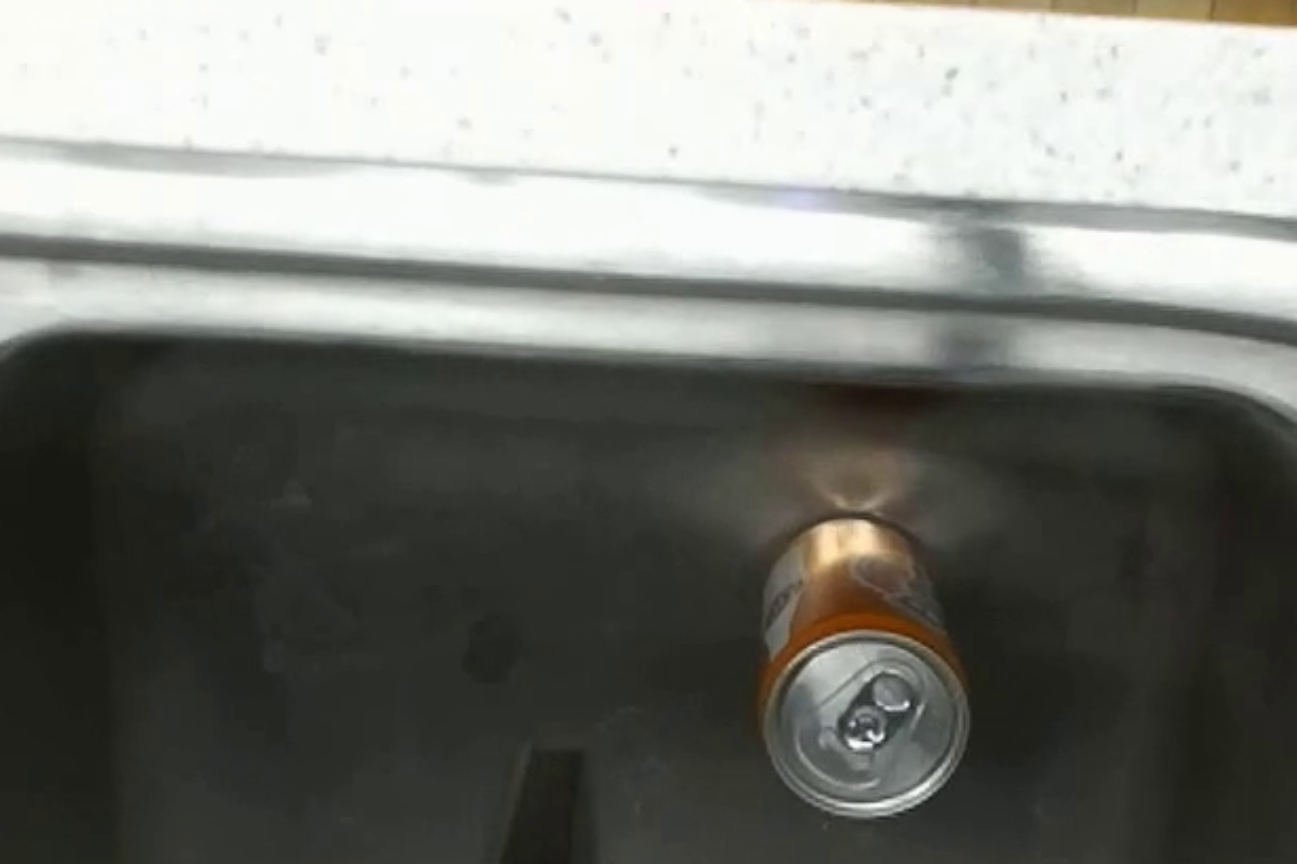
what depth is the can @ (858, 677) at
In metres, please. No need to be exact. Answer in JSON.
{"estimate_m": 0.41}
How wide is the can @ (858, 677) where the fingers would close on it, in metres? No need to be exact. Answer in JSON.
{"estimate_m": 0.05}
